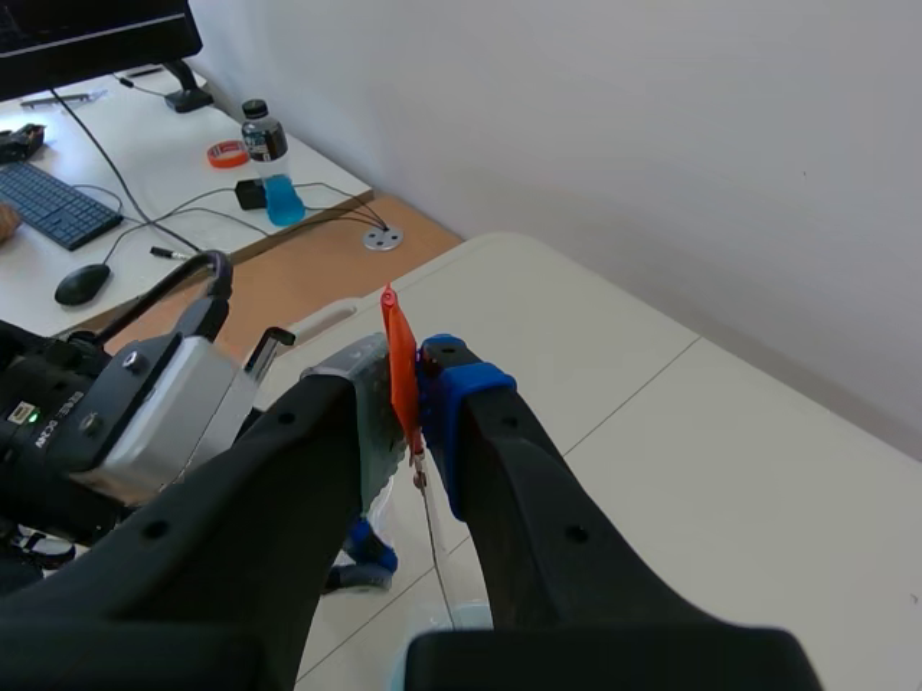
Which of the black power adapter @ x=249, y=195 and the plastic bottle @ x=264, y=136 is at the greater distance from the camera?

the black power adapter

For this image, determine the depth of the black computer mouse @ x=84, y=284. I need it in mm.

927 mm

